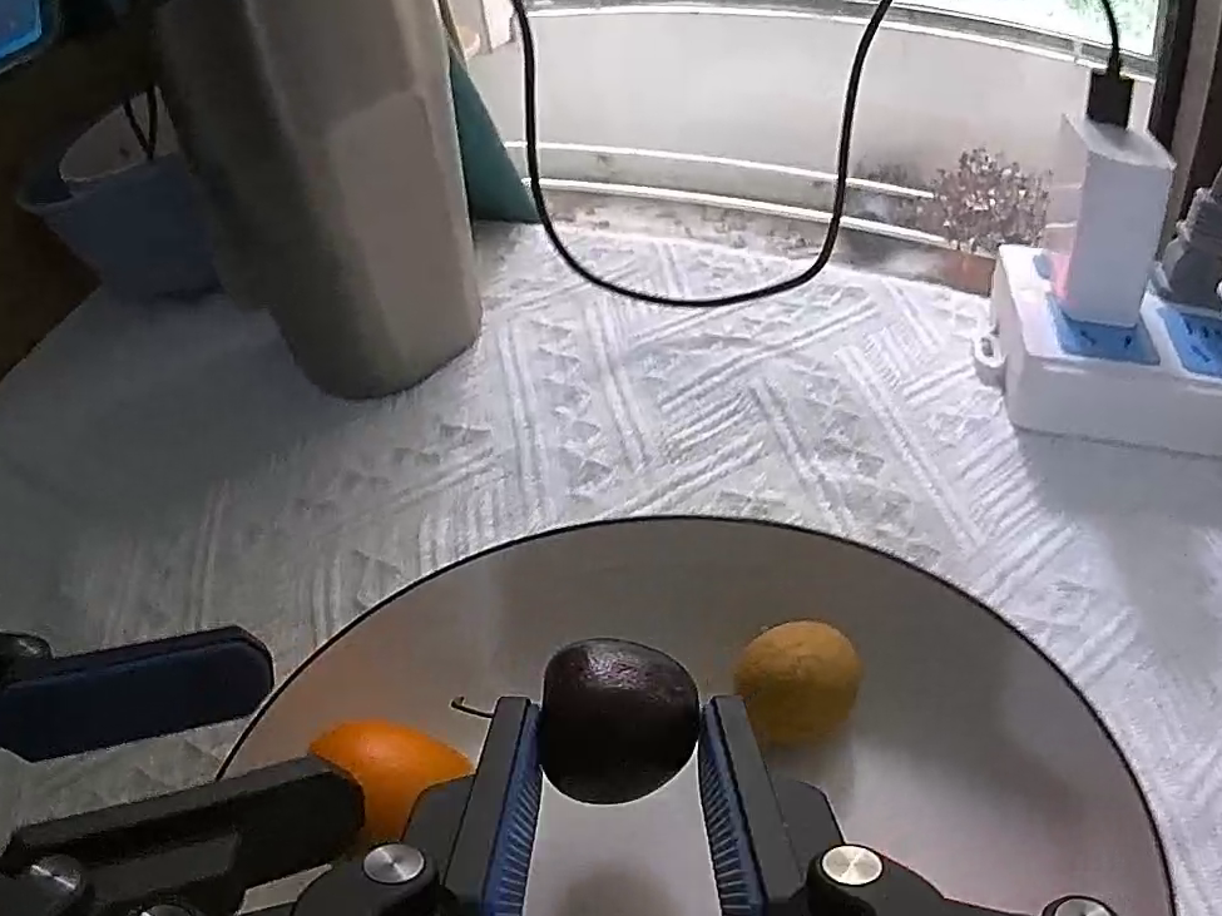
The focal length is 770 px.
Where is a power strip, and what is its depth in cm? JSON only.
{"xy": [1129, 356], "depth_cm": 18.7}
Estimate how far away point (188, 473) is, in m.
0.238
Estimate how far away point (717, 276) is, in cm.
27.7
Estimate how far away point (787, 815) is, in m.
0.091
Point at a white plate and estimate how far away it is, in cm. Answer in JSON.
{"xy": [1042, 763], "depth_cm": 12.4}
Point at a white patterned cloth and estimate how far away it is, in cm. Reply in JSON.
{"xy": [691, 425], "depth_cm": 22.5}
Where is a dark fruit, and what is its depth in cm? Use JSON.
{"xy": [618, 738], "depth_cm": 11.4}
